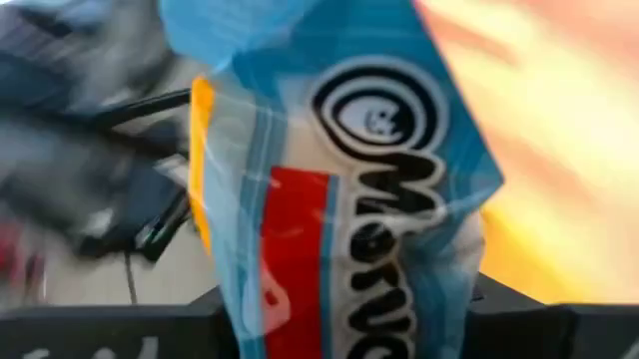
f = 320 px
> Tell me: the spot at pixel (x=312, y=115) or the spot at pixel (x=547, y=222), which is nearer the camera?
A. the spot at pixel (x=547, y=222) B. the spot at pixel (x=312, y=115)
B
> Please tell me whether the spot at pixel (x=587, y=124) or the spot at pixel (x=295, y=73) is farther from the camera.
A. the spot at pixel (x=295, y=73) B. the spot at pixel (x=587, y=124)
B
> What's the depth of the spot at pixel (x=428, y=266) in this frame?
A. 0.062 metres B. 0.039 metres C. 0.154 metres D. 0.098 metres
A
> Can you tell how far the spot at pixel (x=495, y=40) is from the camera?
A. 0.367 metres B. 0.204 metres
A
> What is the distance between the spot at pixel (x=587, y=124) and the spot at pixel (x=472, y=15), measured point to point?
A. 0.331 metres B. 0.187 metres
B
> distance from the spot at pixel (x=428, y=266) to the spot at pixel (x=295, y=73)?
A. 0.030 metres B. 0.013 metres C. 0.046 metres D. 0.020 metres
C
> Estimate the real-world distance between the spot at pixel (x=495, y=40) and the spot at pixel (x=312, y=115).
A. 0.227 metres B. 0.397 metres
B
